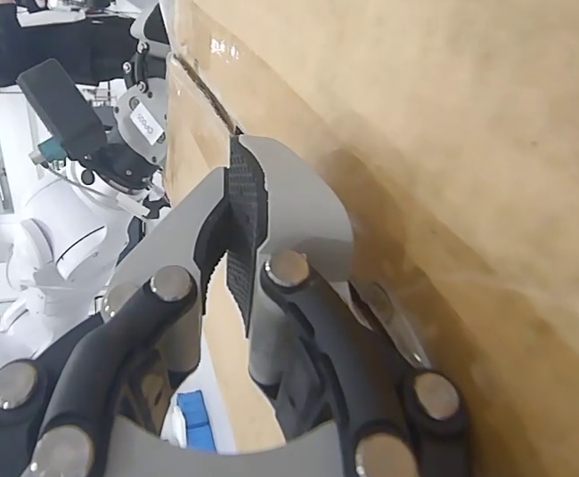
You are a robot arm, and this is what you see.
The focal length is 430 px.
Depth reading at the point at (403, 386)? Measure in cm. No need to be exact. Use a full sentence.
Answer:
The depth of the point at (403, 386) is 8 cm.
Is the separation between the point at (65, 289) and the camera under 60 cm? (Y/N)
Answer:
Y.
Out of the point at (101, 271) and the point at (13, 171), which is closer in? Use a full sentence.
Answer:
Comparing how far the point at (101, 271) and the point at (13, 171) are from the camera, the nearer is the point at (101, 271).
How far from the camera would you say the point at (171, 373) is? Measure in cm. No need to be exact. Use a full sentence.
Answer:
From where the picture was taken, the point at (171, 373) is about 9 cm away.
Depth check: which is nearer the camera, the point at (112, 244) or the point at (66, 398)? Use a full sentence.
Answer:
Of the point at (66, 398) and the point at (112, 244), the one nearer the lens is the point at (66, 398).
Length of the straight line joining the point at (101, 271) and the point at (112, 244)? Measure in cm. No need to be exact. Use a full sentence.
Answer:
The point at (112, 244) lies at a distance from the point at (101, 271) of about 3 cm.
Say how far the point at (66, 398) is from the point at (65, 289). Measure in cm. No need to be exact. Use a full sentence.
Answer:
The point at (66, 398) and the point at (65, 289) are 40 cm apart.
The point at (171, 373) from the point at (13, 171), distance? Measure in cm. No need to be exact. Use a full sentence.
Answer:
As the crow flies, the point at (171, 373) to the point at (13, 171) is 695 cm.
